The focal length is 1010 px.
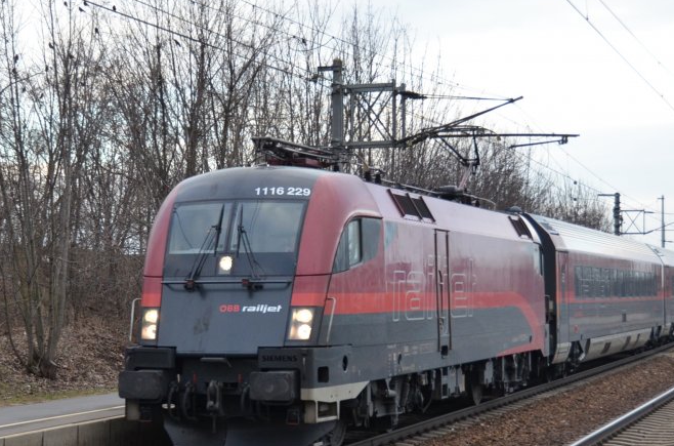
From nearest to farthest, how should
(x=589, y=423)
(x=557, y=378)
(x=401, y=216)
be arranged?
(x=401, y=216) → (x=589, y=423) → (x=557, y=378)

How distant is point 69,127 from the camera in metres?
20.2

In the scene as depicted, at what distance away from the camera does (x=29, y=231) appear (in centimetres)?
2002

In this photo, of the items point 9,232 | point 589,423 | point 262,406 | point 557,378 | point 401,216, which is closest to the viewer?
point 262,406

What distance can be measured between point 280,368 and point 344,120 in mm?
19179

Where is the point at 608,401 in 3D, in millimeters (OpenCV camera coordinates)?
(5204, 3413, 19440)

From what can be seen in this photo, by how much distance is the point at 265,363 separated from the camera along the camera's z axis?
11.1 meters

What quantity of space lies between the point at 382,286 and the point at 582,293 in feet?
41.2

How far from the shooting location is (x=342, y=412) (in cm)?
1262

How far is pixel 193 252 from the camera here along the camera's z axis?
12062 millimetres

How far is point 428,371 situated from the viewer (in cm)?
1504

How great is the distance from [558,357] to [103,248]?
12.5 meters

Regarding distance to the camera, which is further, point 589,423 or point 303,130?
point 303,130

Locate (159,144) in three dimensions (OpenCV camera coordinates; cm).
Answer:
(-459, -203, 2619)

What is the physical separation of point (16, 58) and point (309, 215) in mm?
9912

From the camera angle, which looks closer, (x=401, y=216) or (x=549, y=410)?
(x=401, y=216)

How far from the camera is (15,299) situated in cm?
2097

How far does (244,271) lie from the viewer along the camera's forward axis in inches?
460

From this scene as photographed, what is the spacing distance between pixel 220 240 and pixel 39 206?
9.74m

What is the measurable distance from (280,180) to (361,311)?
184 cm

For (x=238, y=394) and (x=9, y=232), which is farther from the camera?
(x=9, y=232)

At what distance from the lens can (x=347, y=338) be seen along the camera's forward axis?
1180 centimetres

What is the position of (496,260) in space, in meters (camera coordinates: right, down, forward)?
(2.78, 0.67, 17.81)
